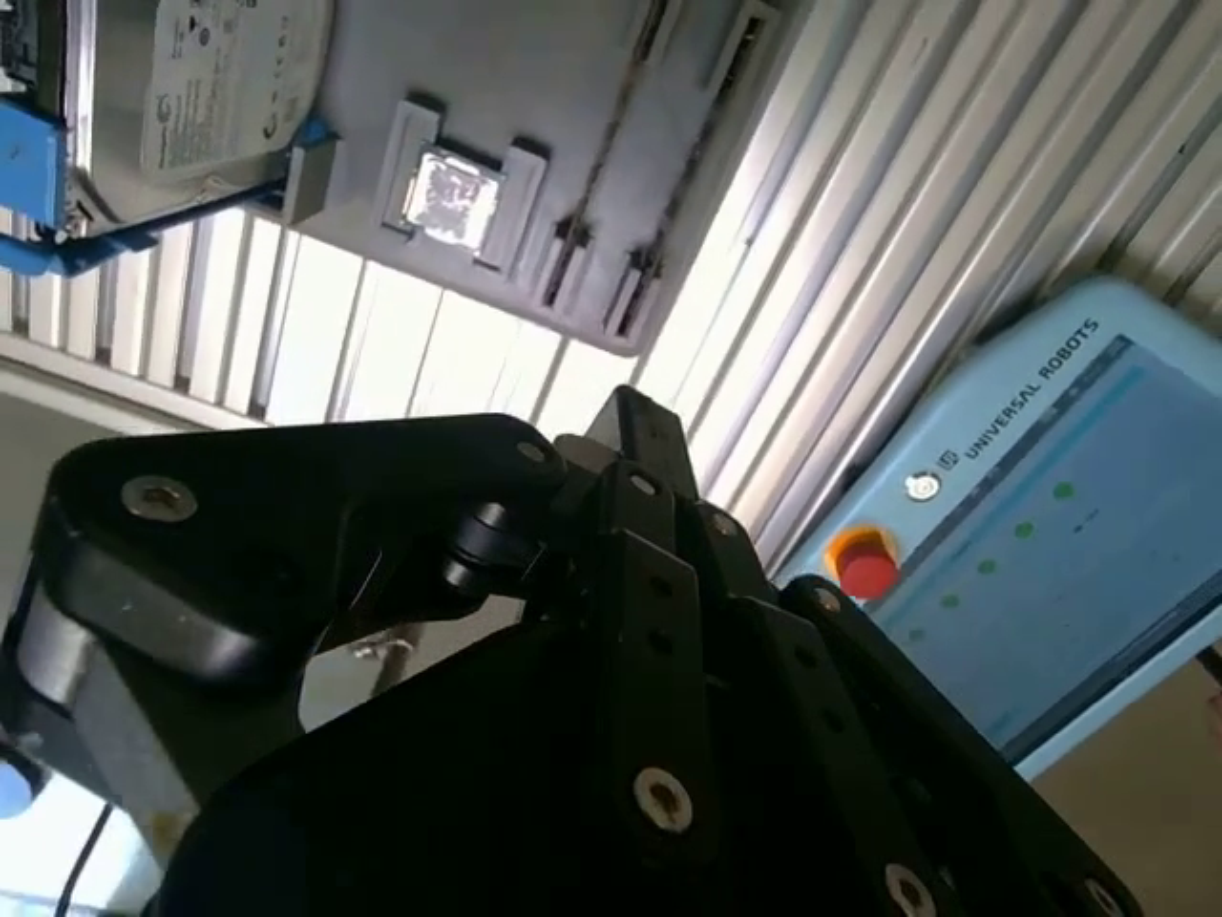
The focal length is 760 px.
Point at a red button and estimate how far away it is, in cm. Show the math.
Location: (867, 572)
Endpoints: (851, 545), (880, 596)
Size in the image = sqrt((880 - 851)^2 + (596 - 545)^2) = 59 px
Physical size: about 3.0 cm
Distance = focal length * physical size / size in the image = 760 * 3.0 / 59 = 38.6 cm
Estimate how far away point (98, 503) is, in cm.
6.9
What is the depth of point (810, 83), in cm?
31.4
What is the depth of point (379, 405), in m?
0.39
